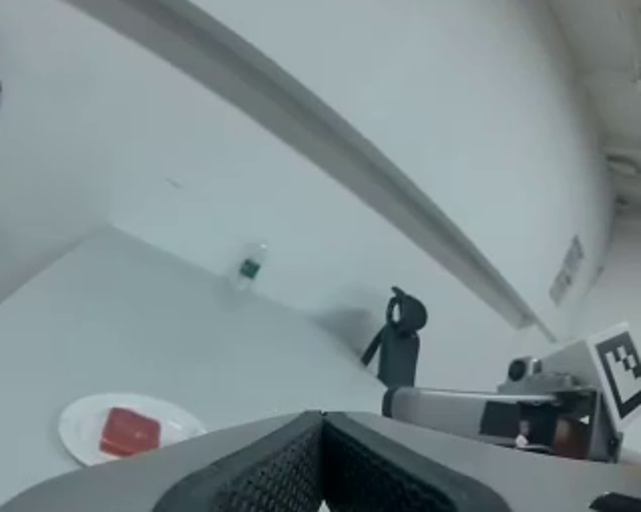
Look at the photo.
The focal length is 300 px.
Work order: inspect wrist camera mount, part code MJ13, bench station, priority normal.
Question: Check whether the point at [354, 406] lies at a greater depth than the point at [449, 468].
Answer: Yes.

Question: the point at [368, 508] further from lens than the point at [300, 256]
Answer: No.

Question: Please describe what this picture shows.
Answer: The picture shows a pale work surface seen past dark textured gripper fingers, with a red block-like item on a white plate, a small clear bottle with a green label, a dark upright object, and some equipment bearing a black-and-white marker at the right.

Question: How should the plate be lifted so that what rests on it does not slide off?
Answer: It should be gripped firmly by the rim and kept level while it is raised slowly.

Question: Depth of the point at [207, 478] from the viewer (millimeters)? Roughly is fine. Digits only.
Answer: 60

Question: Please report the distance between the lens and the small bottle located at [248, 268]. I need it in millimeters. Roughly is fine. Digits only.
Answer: 1094

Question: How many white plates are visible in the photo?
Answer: There is one white plate in the photo.

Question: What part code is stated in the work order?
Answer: Part code MJ13

